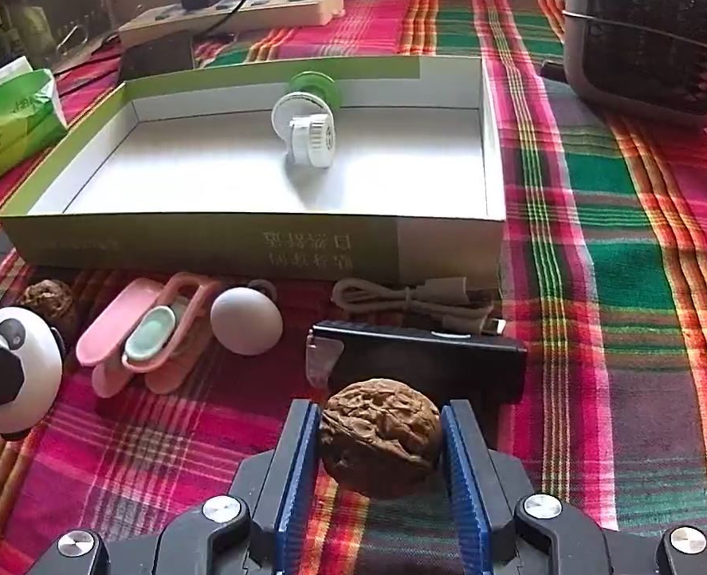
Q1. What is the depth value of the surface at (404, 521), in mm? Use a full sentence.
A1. The depth at the surface at (404, 521) is 131 mm.

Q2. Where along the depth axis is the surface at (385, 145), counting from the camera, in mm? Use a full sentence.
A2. The surface at (385, 145) appears at a camera distance of 257 mm.

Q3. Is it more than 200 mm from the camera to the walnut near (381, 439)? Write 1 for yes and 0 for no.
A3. 0

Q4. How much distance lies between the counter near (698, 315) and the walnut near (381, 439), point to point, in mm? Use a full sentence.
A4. A straight line from the counter near (698, 315) to the walnut near (381, 439) would be 149 mm long.

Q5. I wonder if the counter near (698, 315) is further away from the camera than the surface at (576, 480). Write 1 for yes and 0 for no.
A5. 1

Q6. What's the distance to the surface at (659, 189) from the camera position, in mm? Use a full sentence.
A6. The photo places the surface at (659, 189) at a depth of 217 mm.

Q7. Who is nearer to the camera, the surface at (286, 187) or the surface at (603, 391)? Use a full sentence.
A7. Looking at the surface at (286, 187) and the surface at (603, 391), what sits nearer the lens is the surface at (603, 391).

